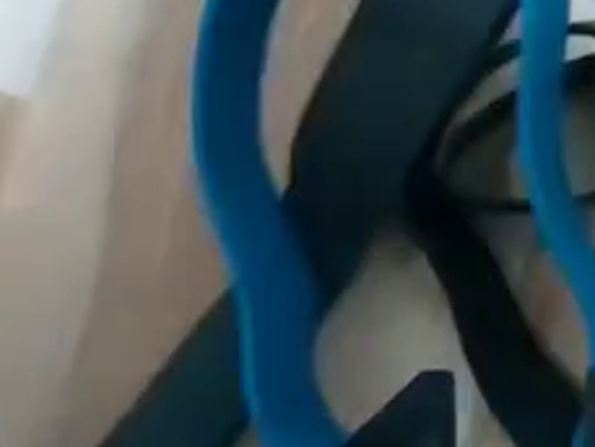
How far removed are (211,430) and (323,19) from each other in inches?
2.75

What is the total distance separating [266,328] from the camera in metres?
0.128

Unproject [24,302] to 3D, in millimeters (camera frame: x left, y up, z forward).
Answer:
(46, -14, 154)

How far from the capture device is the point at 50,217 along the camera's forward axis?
0.153 meters

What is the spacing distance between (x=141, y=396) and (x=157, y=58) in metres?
0.056

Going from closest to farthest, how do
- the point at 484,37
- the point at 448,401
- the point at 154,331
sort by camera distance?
the point at 448,401 < the point at 484,37 < the point at 154,331

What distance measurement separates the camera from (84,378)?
15.2cm

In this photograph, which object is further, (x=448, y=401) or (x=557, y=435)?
(x=557, y=435)

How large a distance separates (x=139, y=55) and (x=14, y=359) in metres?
0.056

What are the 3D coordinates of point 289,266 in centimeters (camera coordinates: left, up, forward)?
(0.1, -0.7, 13.3)

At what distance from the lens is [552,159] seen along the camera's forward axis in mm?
116

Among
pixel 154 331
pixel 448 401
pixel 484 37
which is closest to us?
pixel 448 401

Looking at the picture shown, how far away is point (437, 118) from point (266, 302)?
0.126 ft

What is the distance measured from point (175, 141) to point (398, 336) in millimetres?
50

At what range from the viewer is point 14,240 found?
0.154 m

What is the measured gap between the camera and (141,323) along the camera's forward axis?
0.151m

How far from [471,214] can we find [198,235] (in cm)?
4.6

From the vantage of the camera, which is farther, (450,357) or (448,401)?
(450,357)

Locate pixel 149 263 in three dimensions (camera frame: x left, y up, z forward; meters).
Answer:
(0.024, -0.007, 0.150)

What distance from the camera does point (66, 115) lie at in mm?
152

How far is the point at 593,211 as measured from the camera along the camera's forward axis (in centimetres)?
13.7

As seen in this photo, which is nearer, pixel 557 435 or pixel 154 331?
pixel 557 435

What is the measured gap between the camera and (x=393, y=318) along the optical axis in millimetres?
143
